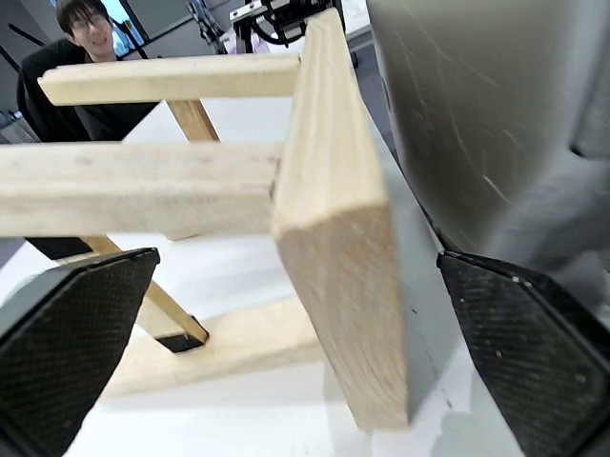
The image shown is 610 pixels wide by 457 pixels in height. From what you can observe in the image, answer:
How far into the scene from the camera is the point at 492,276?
0.077 meters

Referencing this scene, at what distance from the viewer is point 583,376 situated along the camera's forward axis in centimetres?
6.2

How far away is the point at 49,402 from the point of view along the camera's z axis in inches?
3.53

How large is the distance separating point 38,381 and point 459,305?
13.4 centimetres

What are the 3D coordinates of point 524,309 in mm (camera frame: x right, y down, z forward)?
(54, 16, 70)

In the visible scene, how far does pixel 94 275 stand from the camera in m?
0.075

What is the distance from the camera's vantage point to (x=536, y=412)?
71mm

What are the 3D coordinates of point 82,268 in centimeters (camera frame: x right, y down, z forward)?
(-5.6, 0.7, 7.3)

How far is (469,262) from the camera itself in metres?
0.087

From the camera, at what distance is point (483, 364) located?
0.082m

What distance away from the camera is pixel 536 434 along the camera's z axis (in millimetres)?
71

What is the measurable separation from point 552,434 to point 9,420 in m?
0.150

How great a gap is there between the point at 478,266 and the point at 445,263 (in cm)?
1.8

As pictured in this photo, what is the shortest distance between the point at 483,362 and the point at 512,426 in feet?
0.054

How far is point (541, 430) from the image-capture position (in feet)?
0.230

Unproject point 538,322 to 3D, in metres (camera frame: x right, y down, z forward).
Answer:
(0.055, 0.019, 0.068)
